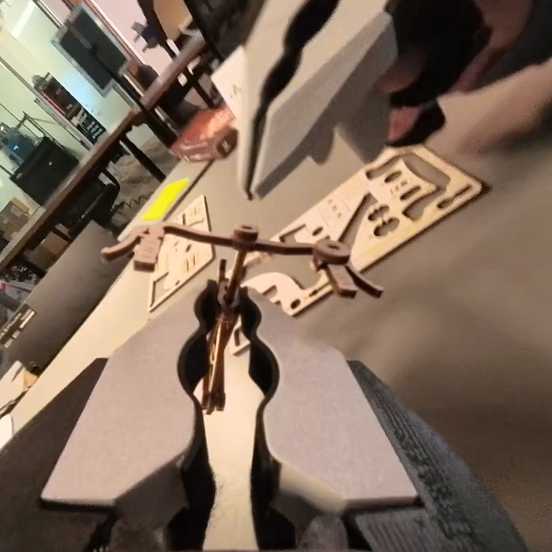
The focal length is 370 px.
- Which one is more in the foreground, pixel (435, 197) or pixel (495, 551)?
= pixel (495, 551)
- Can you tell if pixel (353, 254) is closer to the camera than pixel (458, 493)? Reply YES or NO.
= NO.
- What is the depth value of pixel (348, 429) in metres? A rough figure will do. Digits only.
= 0.08
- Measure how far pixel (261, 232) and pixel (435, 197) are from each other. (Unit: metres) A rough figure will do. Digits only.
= 0.14
